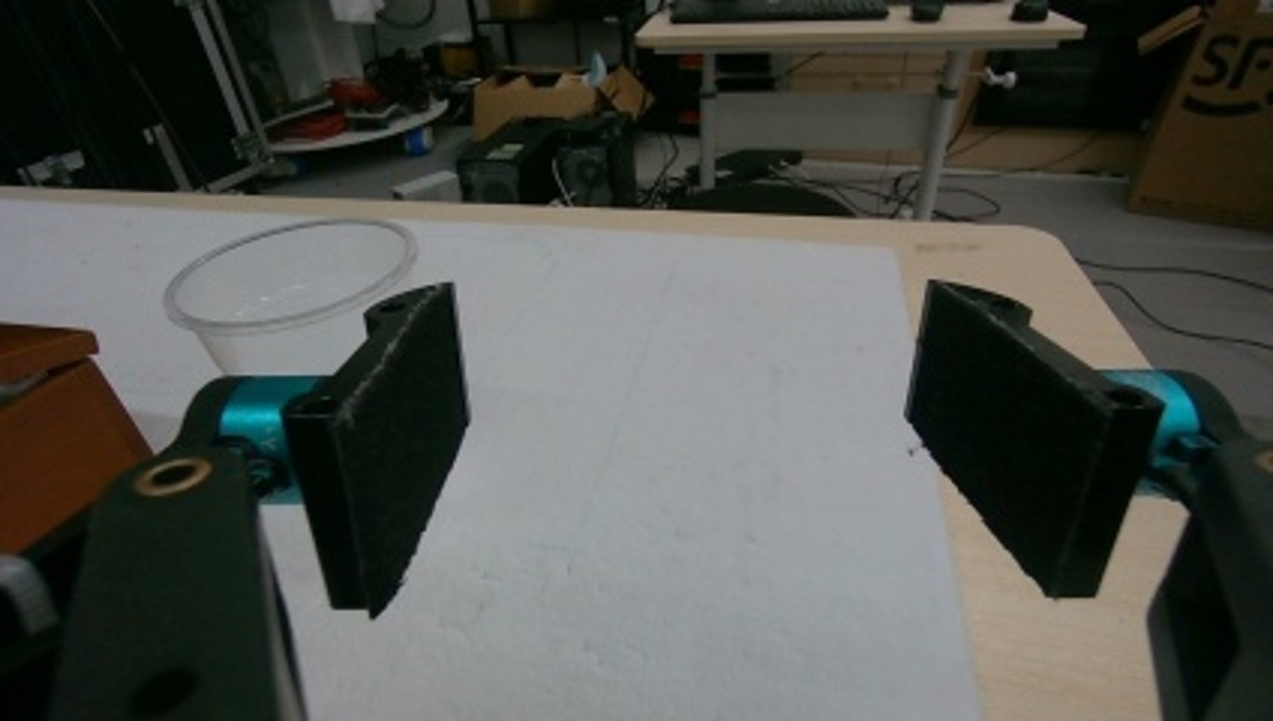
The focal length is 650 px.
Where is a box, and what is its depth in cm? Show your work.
Location: (523, 91)
Edges: (477, 107), (637, 83)
Span in the image = sqrt((637 - 477)^2 + (107 - 83)^2) = 162 px
Actual span ≈ 66.0 cm
Depth = focal length * actual span / span in the image = 650 * 66.0 / 162 = 264.8 cm
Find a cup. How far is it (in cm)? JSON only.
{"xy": [271, 298], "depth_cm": 21.5}
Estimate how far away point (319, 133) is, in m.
2.584
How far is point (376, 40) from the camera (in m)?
3.065
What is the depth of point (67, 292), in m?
0.396
